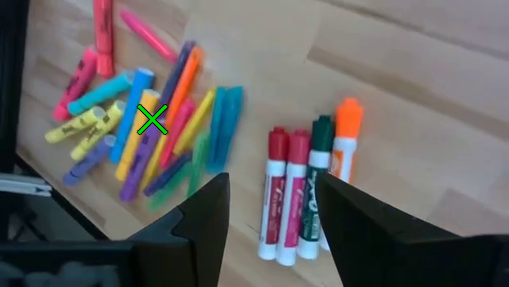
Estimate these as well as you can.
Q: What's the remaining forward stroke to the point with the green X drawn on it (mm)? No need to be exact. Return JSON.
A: {"estimate_mm": 171}
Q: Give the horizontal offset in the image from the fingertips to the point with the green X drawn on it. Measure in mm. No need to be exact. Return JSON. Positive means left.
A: {"left_mm": 118}
